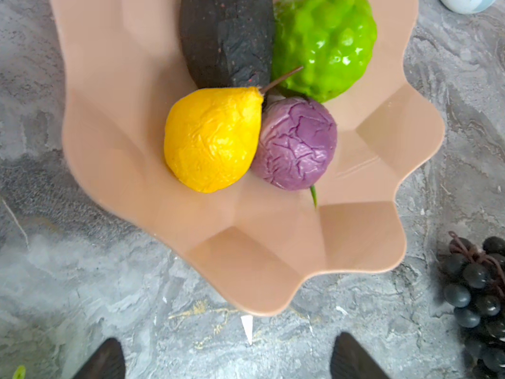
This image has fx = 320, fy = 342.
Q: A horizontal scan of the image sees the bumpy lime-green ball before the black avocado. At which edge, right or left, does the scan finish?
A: left
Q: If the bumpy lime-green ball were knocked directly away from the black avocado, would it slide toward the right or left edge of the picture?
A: right
